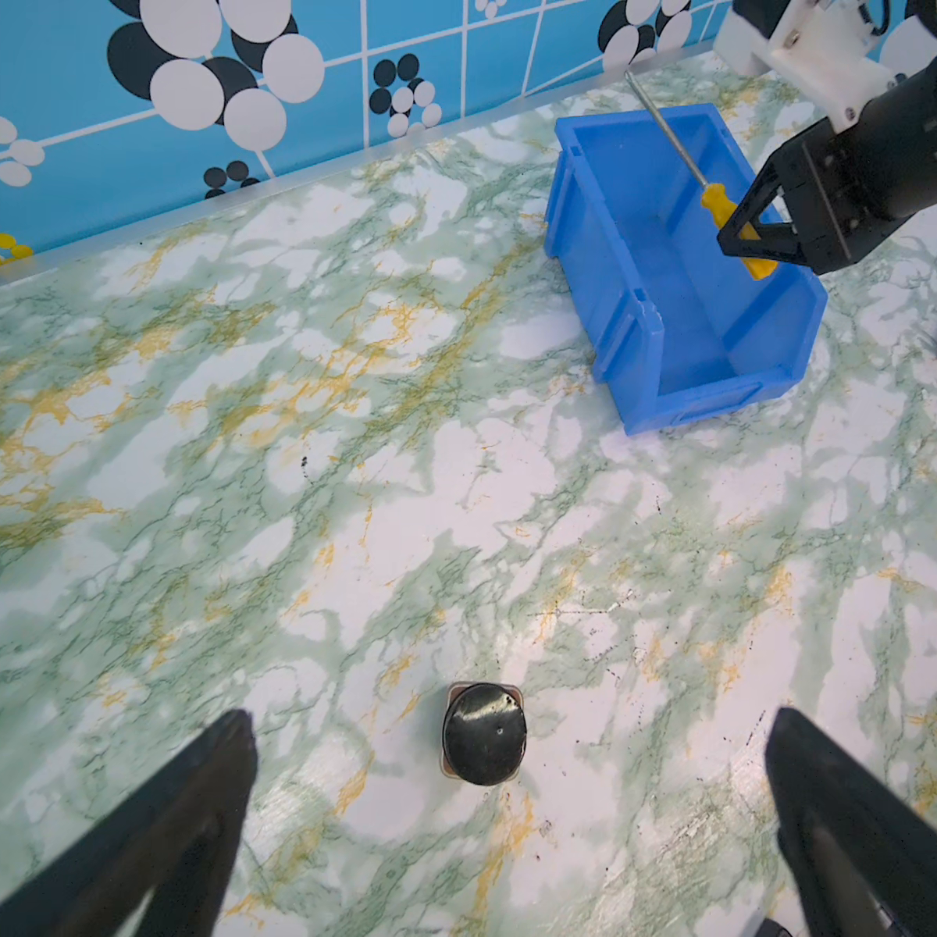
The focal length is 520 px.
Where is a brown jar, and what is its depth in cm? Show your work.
Location: (484, 735)
Endpoints: (441, 728), (526, 740)
Span in the image = √((526 - 441)² + (740 - 728)²) = 86 px
True span ≈ 4.3 cm
Depth = focal length · true span / span in the image = 520 · 4.3 / 86 = 26.0 cm
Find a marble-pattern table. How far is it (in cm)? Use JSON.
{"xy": [132, 488], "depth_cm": 39.0}
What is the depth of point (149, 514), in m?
0.39
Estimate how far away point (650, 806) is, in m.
0.36
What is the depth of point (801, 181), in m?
0.27
